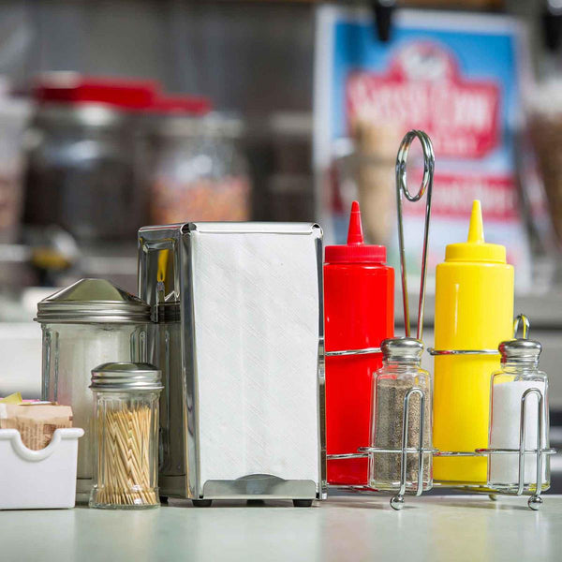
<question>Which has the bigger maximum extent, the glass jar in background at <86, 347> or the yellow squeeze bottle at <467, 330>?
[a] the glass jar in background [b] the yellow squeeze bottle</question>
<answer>[b]</answer>
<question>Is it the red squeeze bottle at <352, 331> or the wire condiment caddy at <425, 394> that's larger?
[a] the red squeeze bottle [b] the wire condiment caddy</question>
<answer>[b]</answer>
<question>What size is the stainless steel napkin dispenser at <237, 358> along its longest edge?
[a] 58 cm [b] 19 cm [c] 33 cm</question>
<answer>[b]</answer>
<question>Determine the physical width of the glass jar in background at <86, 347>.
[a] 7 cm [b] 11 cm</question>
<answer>[a]</answer>
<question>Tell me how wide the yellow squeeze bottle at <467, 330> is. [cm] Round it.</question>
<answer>4 cm.</answer>
